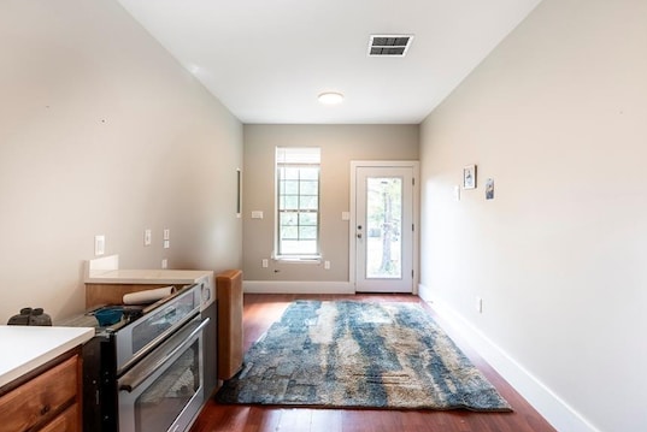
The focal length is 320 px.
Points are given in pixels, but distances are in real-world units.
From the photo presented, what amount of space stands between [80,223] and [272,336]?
1.99 m

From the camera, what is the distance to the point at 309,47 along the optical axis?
2466 mm

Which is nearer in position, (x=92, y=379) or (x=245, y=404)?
(x=92, y=379)

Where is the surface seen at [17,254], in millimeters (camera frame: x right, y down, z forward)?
(-1301, 163, 1387)

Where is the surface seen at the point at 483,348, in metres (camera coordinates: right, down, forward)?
(1.33, 1.10, 2.71)

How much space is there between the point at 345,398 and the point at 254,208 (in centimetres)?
323

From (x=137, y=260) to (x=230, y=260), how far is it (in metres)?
2.11

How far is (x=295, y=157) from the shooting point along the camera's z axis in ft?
15.9

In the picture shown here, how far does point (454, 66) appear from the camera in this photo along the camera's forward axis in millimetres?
2825

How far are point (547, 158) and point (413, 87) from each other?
5.75ft

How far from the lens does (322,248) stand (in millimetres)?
4856

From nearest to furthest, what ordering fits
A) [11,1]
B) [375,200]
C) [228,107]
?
[11,1]
[228,107]
[375,200]

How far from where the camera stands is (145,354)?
1343 mm

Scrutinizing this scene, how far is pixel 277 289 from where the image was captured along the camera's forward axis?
4.85 metres

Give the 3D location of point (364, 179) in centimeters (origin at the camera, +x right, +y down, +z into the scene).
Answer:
(61, -54, 478)

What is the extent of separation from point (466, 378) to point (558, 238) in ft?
4.02

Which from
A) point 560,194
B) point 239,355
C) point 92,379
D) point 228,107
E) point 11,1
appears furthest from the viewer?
point 228,107

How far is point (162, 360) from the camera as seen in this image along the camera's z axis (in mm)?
1429

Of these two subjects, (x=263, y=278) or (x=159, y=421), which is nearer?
(x=159, y=421)

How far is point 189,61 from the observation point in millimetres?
2727

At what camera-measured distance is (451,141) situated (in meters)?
3.51

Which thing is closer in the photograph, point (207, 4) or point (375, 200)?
point (207, 4)

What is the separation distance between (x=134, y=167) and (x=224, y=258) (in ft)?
6.85
